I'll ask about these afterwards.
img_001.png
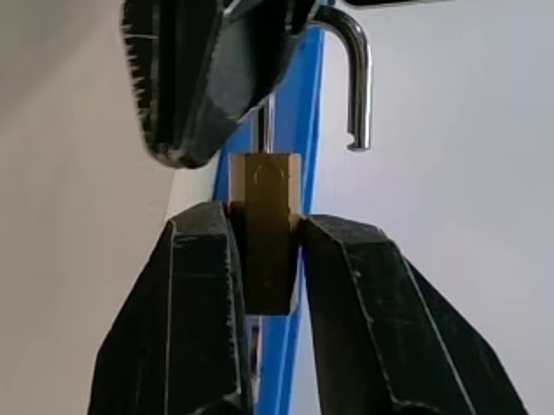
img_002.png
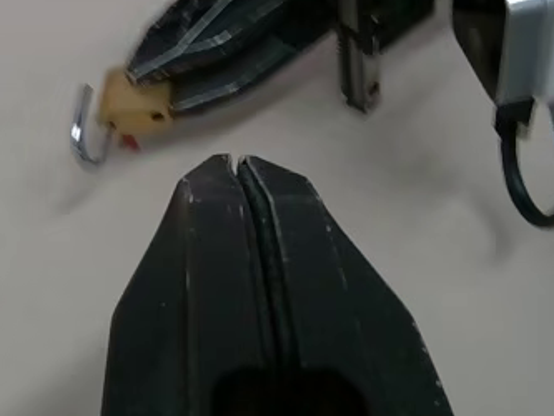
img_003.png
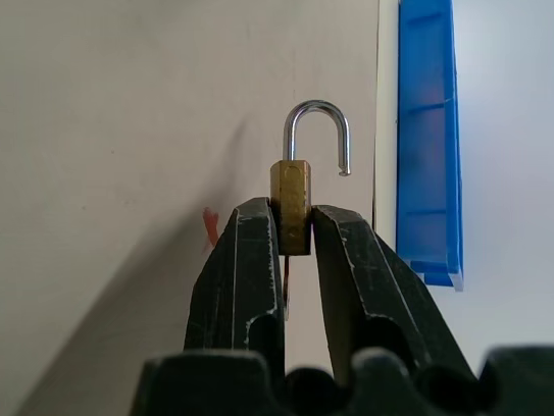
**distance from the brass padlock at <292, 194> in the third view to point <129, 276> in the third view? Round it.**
0.04 m

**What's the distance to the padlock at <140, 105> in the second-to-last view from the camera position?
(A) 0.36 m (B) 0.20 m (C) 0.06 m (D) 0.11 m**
B

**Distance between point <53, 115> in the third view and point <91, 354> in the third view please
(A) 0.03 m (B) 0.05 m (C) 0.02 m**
B

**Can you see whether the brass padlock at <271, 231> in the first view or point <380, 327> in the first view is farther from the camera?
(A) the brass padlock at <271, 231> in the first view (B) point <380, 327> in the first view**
A

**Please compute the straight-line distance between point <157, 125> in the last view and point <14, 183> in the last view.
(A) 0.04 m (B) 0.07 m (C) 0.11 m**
A

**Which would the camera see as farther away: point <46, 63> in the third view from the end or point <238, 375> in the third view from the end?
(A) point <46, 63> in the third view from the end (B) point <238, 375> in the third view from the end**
A

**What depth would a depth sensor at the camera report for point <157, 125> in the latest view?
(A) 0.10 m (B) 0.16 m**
A

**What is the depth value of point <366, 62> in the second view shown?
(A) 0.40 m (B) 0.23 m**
B

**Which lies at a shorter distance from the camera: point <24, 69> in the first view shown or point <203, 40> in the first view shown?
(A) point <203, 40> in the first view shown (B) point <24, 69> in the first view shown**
A

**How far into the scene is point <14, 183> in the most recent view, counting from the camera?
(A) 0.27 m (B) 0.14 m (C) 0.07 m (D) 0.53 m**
C

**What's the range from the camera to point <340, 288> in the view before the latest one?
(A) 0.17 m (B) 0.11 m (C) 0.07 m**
C

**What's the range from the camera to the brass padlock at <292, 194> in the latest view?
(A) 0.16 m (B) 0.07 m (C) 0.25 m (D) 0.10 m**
D

